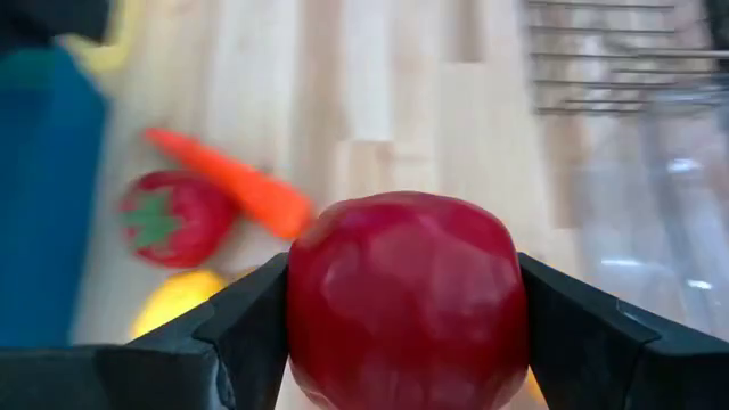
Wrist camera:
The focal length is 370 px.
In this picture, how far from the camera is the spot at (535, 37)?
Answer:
approx. 34.4 cm
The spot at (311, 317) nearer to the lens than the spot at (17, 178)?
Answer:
yep
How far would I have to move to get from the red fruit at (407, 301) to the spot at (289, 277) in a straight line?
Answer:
approx. 3.1 cm
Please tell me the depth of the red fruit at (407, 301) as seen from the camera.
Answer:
approx. 7.9 cm
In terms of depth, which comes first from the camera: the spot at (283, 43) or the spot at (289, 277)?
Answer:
the spot at (289, 277)
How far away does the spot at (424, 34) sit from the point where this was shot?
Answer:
approx. 33.5 cm
